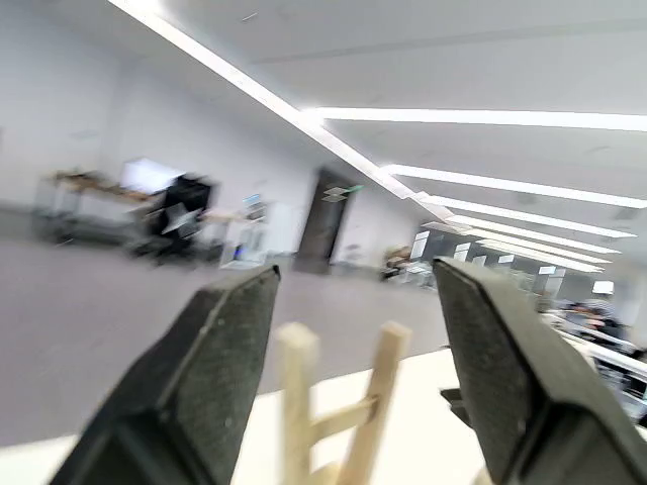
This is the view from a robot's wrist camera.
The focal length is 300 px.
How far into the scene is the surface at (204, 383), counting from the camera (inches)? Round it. 2in
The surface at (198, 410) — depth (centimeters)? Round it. 6cm
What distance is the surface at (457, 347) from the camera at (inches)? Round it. 3in
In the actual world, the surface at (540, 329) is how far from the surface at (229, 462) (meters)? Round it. 0.07m
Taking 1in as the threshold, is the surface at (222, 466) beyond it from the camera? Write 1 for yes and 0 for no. 1
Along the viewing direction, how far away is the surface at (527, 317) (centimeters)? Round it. 6cm
